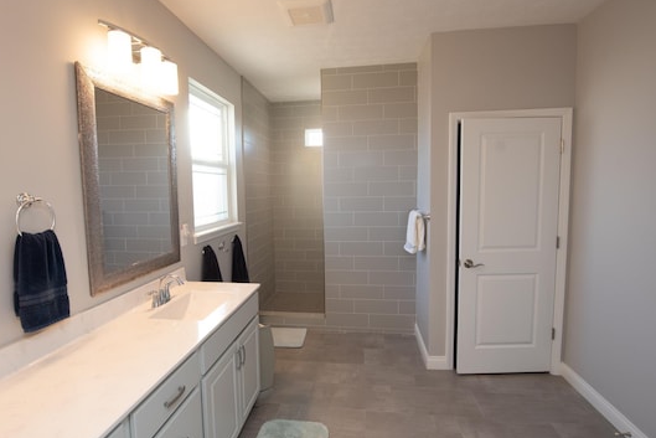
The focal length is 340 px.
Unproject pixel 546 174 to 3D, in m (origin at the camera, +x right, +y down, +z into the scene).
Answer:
(1.60, -0.33, 2.55)

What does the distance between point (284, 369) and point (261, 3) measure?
8.77 ft

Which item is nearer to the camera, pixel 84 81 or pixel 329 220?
pixel 84 81

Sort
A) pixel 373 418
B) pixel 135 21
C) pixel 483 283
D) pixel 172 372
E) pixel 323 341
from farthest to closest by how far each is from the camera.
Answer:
pixel 323 341, pixel 483 283, pixel 373 418, pixel 135 21, pixel 172 372

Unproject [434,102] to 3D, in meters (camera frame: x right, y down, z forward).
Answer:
(0.80, -0.89, 2.59)

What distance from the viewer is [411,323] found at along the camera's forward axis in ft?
11.5

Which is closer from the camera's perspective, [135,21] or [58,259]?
[58,259]

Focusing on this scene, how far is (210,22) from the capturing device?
2.27m

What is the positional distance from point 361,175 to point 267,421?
2.22 metres

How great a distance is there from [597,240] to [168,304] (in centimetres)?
273

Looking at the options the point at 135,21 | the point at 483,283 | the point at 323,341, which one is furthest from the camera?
the point at 323,341

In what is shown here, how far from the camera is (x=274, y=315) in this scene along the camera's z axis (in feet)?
12.2

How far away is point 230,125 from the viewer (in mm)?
3161

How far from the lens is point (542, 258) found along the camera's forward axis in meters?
2.64

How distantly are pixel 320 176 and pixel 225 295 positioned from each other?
2648 millimetres

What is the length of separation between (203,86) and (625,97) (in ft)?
9.13

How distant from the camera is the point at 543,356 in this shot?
2.73 meters

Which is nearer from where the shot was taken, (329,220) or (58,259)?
(58,259)

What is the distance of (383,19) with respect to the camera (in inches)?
91.4

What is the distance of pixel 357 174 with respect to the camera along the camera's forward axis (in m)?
3.39

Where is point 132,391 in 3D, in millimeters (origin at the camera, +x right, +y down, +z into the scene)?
(-634, 555, 1085)

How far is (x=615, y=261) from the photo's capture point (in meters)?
2.15

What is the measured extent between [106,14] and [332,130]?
6.86 ft
